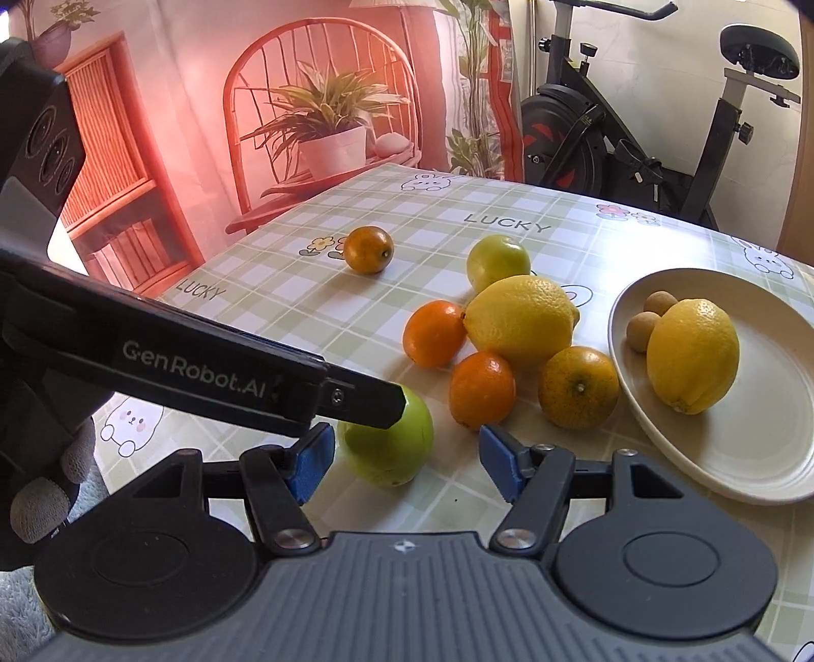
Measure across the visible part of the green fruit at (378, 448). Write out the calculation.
Real size ~ 4.1 cm
Opposite edges: (350, 465), (431, 419)
Apparent size = sqrt((431 - 350)**2 + (465 - 419)**2) = 93 px
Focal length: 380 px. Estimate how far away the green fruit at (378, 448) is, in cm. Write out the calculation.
Depth = focal length * real size / apparent size = 380 * 4.1 / 93 = 16.8 cm
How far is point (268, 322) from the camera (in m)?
0.299
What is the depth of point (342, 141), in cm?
64.6
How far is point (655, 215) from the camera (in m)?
0.354
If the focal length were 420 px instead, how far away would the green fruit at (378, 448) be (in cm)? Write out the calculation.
Depth = focal length * real size / apparent size = 420 * 4.1 / 93 = 18.5 cm
